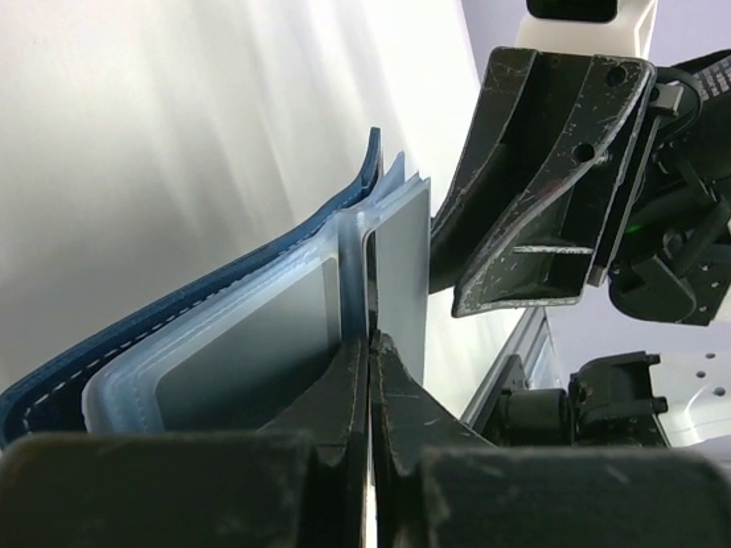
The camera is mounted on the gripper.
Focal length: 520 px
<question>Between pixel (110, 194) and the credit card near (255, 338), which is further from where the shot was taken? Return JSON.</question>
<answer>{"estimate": "pixel (110, 194)"}</answer>
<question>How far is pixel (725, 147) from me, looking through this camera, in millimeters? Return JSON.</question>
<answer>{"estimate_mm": 250}</answer>
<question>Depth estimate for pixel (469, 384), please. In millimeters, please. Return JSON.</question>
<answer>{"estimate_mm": 475}</answer>
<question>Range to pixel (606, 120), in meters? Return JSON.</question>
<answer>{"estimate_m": 0.196}</answer>
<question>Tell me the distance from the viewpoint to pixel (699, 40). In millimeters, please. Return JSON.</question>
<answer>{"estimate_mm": 606}</answer>
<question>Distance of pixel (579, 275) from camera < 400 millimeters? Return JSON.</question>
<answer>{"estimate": true}</answer>
